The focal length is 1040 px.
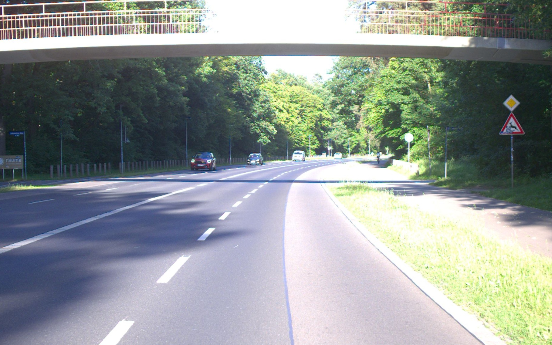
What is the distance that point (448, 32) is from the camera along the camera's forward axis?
1771 inches

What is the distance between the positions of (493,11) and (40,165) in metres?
33.8

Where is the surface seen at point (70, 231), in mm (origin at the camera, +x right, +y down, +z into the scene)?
(-3960, 1118, 20020)

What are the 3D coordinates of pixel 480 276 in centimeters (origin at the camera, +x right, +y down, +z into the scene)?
(248, 125, 1261)

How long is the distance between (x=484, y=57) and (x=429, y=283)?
2993 cm

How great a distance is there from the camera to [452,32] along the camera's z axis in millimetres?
45102

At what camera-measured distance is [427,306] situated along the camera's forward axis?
10685 mm

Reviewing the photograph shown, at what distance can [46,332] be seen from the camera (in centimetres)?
889

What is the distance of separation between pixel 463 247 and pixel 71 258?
5855mm

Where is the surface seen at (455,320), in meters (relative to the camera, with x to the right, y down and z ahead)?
(1.70, 1.39, 9.88)

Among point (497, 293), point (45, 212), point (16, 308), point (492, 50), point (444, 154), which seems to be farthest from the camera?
point (444, 154)

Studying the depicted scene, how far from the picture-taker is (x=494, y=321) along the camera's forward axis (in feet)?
31.8

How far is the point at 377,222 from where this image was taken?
22966 millimetres

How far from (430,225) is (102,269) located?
347 inches

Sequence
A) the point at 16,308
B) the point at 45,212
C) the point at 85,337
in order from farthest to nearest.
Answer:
the point at 45,212
the point at 16,308
the point at 85,337

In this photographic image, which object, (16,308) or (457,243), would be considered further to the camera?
(457,243)

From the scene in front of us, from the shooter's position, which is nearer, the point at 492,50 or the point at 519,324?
the point at 519,324

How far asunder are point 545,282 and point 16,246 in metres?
8.79

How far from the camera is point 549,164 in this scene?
154 ft

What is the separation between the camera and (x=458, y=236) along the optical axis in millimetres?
17156

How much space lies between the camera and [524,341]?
8.63m

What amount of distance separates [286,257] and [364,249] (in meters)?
2.02
